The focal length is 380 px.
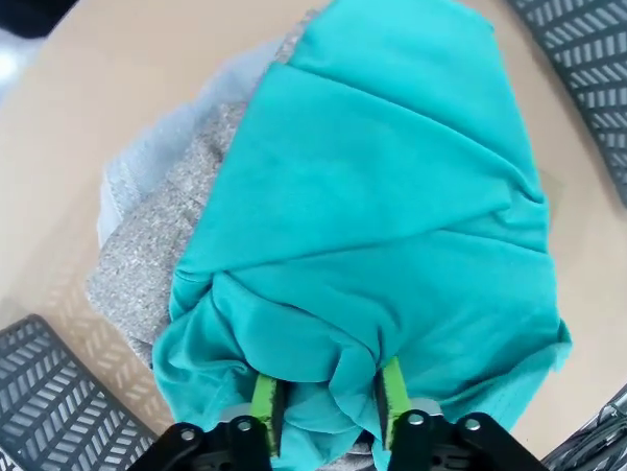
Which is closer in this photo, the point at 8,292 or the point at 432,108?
the point at 432,108

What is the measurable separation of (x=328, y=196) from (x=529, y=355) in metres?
0.095

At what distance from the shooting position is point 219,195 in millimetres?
120

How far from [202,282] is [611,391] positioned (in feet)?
1.361

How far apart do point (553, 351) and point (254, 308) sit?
111 millimetres

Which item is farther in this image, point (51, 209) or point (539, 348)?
point (51, 209)

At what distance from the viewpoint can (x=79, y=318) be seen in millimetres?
258

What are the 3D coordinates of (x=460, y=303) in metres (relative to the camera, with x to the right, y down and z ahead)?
(0.050, 0.023, 0.121)

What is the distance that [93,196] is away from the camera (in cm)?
23.8

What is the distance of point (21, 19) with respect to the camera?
204 mm

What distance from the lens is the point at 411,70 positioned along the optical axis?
0.133m

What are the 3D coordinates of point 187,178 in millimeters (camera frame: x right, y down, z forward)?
(-48, -22, 139)

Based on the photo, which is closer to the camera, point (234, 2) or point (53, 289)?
point (234, 2)

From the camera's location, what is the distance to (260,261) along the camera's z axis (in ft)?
0.384

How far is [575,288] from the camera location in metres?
0.256

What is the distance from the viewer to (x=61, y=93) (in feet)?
0.725

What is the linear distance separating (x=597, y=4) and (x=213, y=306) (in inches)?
9.38

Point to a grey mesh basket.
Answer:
[44,402]
